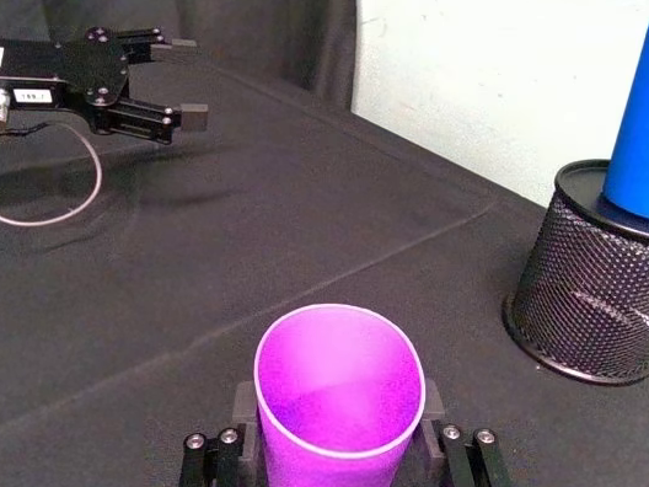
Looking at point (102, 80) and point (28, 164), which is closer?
point (102, 80)

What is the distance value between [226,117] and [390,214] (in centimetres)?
26.8

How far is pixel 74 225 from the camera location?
0.365 m

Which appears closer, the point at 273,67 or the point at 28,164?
the point at 28,164

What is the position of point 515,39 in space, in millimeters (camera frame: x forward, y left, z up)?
(702, -273, 291)

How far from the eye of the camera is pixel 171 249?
35.0 centimetres

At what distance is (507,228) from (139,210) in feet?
0.995

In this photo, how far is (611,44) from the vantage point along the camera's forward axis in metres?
0.604

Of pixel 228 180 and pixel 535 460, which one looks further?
pixel 228 180

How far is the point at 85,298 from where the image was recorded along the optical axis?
301 mm

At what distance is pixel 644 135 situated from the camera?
0.739 ft

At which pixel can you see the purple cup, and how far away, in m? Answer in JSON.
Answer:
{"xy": [337, 396], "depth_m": 0.178}

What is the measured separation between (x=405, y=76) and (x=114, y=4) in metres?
0.503

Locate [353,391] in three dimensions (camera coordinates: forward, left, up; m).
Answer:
(0.176, -0.010, -0.054)

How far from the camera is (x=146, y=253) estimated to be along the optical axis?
344 millimetres

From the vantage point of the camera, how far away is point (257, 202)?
416mm

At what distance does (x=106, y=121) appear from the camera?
310 mm
